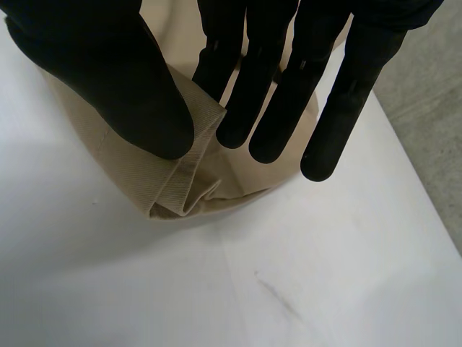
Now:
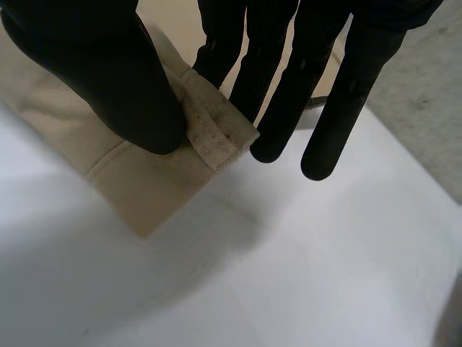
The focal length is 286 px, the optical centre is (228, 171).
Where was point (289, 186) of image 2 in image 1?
[332, 276]
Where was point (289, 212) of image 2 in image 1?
[327, 304]
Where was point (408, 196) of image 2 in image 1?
[443, 297]
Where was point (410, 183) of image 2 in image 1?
[448, 281]
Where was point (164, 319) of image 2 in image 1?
out of view
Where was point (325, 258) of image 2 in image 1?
out of view
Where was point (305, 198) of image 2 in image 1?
[344, 291]
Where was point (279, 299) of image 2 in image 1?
out of view
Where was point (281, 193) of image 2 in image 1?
[324, 282]
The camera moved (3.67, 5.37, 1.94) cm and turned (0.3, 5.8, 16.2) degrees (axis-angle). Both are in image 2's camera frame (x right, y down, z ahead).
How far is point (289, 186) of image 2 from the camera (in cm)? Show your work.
In image 1: (332, 276)
Lens distortion: small
Without the rotation = (332, 276) rotated by (-0.3, -5.8, -16.2) degrees = (325, 246)
Disparity in y = 246 - 186 = 60 px
Pixels from centre = 246 - 171 = 75 px
Depth = (focal length * move down - pixels from centre * move ahead) / disparity = (286 * 5.37 - 75 * 1.94) / 60 = (1535.82 - 145.5) / 60 = 1390.32 / 60 = 23.2 cm
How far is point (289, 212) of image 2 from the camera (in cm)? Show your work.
In image 1: (327, 304)
Lens distortion: small
Without the rotation = (327, 304) rotated by (-0.3, -5.8, -16.2) degrees = (328, 273)
Disparity in y = 273 - 212 = 61 px
Pixels from centre = 273 - 171 = 102 px
Depth = (focal length * move down - pixels from centre * move ahead) / disparity = (286 * 5.37 - 102 * 1.94) / 61 = (1535.82 - 197.88) / 61 = 1337.94 / 61 = 21.9 cm
